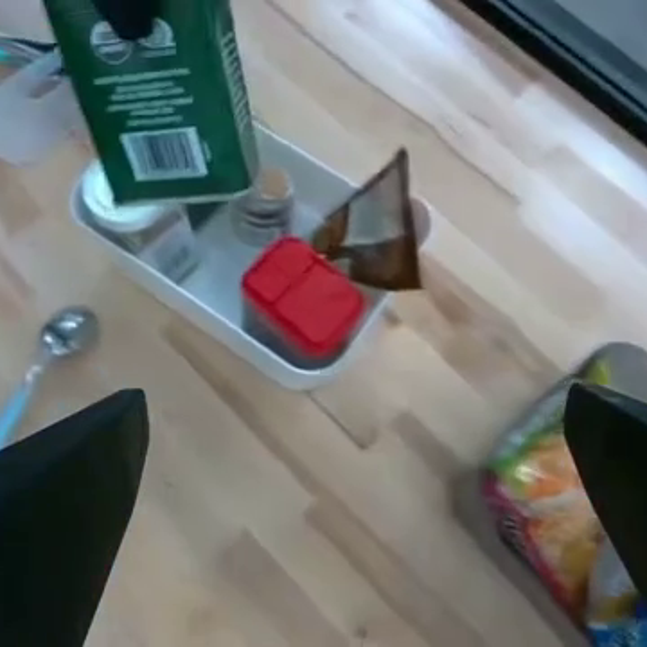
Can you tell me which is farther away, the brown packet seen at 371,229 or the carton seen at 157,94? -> brown packet
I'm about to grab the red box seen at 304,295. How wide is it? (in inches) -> 2.7
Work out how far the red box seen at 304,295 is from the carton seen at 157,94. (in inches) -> 5.9
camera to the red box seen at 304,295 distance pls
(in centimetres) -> 32.8
